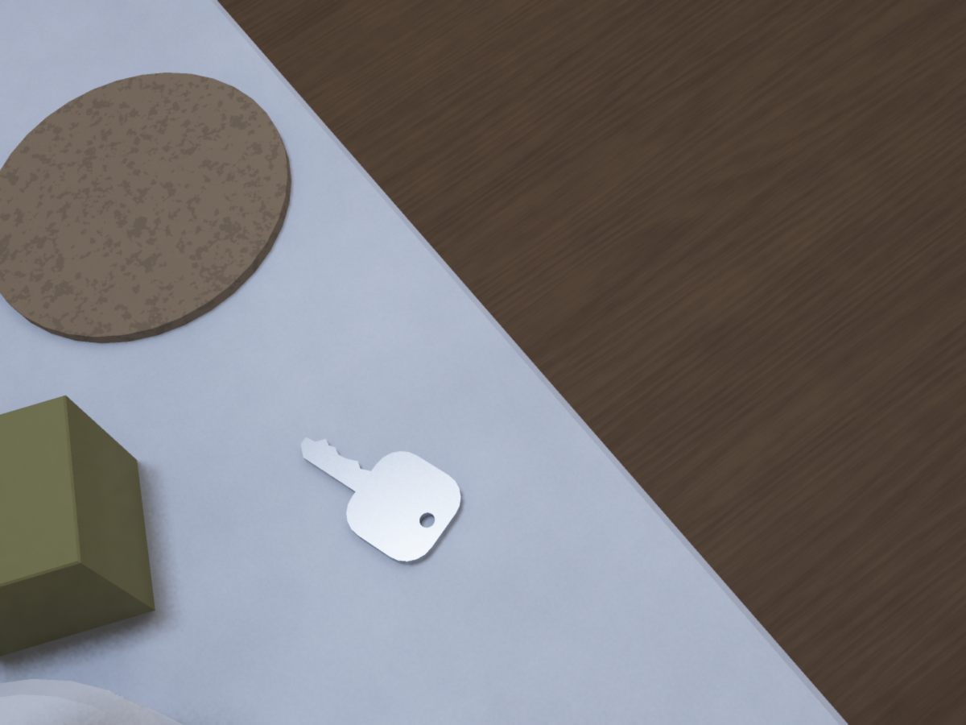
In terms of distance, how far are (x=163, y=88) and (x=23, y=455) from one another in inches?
5.69

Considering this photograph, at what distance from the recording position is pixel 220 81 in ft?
1.148

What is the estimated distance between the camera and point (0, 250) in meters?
0.332

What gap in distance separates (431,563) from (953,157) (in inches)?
49.08

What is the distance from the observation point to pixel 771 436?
47.79 inches

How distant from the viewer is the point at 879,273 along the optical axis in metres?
1.284

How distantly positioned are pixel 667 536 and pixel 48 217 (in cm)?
20.5

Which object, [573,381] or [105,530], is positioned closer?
[105,530]

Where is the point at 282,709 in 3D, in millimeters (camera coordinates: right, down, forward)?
(-47, 82, 264)

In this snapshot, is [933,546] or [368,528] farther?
[933,546]

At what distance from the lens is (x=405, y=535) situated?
0.906 ft

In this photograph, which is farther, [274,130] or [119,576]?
[274,130]

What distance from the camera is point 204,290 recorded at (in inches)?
12.42

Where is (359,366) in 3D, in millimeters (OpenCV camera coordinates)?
(-33, 1, 303)

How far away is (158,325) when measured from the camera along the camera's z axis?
312 mm

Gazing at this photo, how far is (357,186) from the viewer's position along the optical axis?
0.330 metres

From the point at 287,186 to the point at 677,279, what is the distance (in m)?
1.028

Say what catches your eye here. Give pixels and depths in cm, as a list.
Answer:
- coaster (140, 207): 33.2 cm
